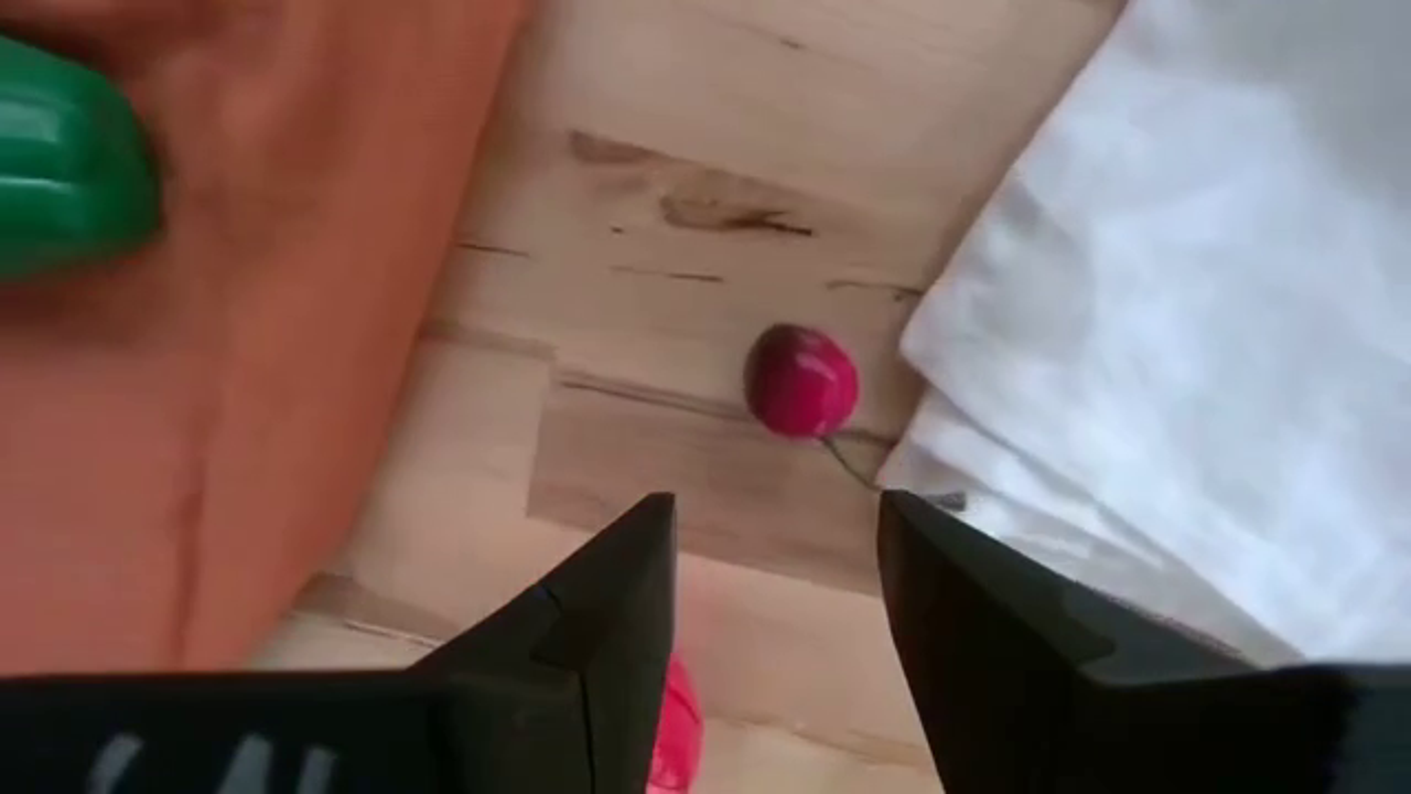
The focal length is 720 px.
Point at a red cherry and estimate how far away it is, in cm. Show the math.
Position in the image: (801, 373)
Opposite edges: (746, 369), (857, 397)
Size in the image = sqrt((857 - 746)^2 + (397 - 369)^2) = 114 px
Physical size ≈ 2.3 cm
Depth = focal length * physical size / size in the image = 720 * 2.3 / 114 = 14.5 cm
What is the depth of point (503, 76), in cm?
13.3
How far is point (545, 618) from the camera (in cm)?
6.7
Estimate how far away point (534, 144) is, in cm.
13.8
